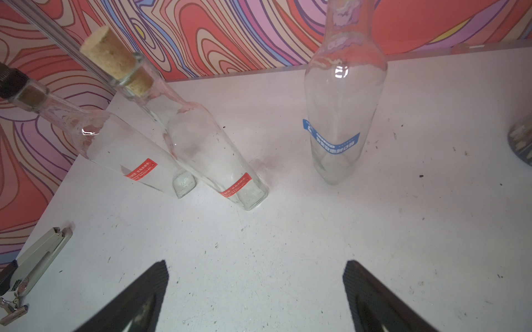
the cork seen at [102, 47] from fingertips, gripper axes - left: 9.0 centimetres, up: 9.7 centimetres and forward: 6.1 centimetres
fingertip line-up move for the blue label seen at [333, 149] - right: 8.5 centimetres and up: 1.0 centimetres
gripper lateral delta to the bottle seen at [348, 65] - right: 7.0 centimetres
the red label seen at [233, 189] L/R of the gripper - left
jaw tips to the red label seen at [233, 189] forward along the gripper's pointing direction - 15.0 centimetres
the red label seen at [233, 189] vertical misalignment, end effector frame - down: 5.2 centimetres
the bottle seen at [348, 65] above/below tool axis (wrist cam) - up: 8.9 centimetres
